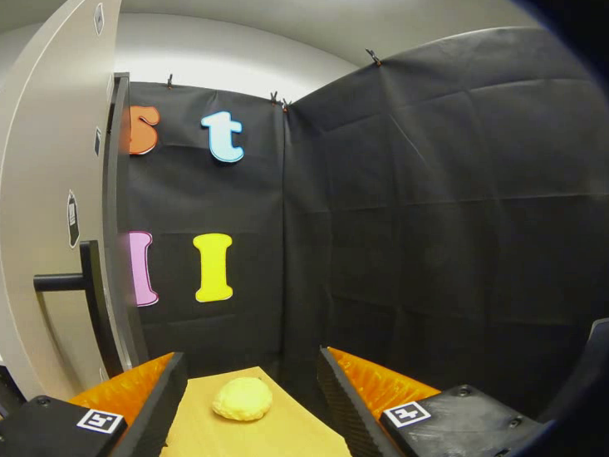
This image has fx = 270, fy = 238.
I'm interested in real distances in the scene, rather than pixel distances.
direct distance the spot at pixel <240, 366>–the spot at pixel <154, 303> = 463 mm
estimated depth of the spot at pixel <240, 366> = 923 mm
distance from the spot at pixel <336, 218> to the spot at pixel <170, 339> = 739 mm
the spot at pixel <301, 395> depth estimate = 937 mm
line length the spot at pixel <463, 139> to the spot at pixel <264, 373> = 922 mm
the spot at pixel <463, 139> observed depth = 505 mm
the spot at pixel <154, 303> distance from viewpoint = 744 mm
